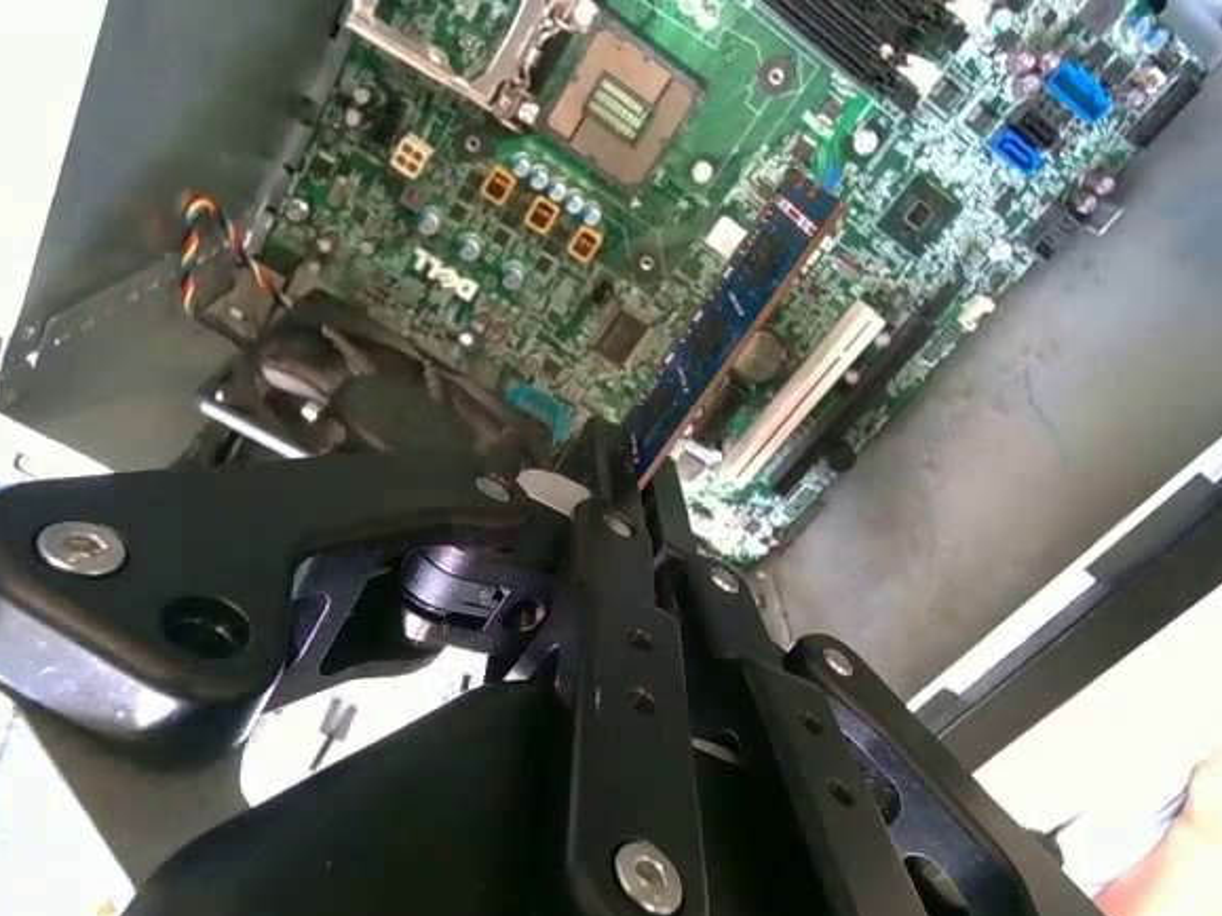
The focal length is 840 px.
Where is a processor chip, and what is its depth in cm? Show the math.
Pixel: (621, 106)
Edge pixels: (586, 159), (655, 53)
Size in the image = √((655 − 586)² + (159 − 53)²) = 126 px
True size ≈ 4.0 cm
Distance = focal length × true size ÷ size in the image = 840 × 4.0 ÷ 126 = 26.7 cm
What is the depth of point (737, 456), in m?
0.341
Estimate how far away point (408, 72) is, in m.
0.282
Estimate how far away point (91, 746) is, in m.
0.067
